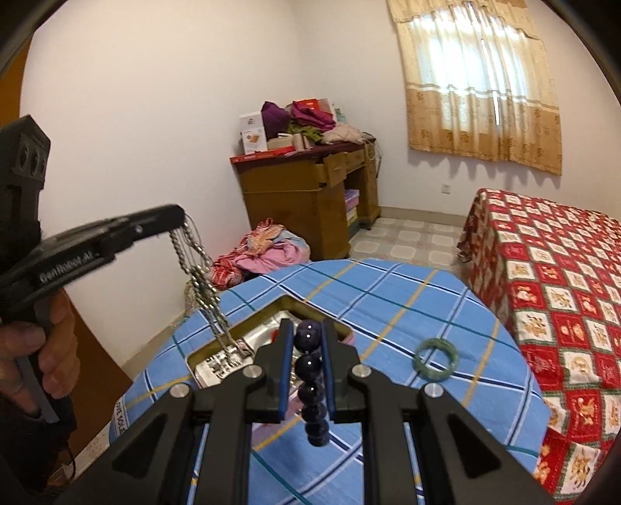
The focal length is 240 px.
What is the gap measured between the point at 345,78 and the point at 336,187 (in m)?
1.290

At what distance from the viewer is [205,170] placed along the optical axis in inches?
47.44

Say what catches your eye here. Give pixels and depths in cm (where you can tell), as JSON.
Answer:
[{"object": "red patterned cover", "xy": [562, 291]}, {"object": "tin", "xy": [268, 330], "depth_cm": 35.7}, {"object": "green jade bangle", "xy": [436, 358]}, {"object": "blue checked tablecloth", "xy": [388, 303], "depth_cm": 37.3}, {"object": "dark purple bead bracelet", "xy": [312, 388]}, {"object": "chain", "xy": [202, 280]}]

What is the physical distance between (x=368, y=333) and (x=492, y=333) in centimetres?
19.6

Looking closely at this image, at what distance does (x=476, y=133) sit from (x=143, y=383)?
2.276 m

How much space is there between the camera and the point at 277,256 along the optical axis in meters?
1.283

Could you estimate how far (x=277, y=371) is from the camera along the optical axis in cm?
8.1

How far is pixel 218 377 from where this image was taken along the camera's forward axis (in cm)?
29.9

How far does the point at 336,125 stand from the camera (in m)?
1.481

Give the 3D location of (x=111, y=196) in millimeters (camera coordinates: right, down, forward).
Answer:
(-876, -313, 794)

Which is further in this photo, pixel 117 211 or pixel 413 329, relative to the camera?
pixel 117 211

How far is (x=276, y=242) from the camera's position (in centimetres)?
133.6

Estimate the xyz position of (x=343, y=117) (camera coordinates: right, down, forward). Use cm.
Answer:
(37.1, -135.1, 186.2)

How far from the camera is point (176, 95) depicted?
90.1 cm

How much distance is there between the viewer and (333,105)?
1.737 meters

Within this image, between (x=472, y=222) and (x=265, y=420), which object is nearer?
(x=265, y=420)

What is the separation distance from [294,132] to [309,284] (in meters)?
1.248

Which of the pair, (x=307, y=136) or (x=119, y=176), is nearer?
(x=119, y=176)
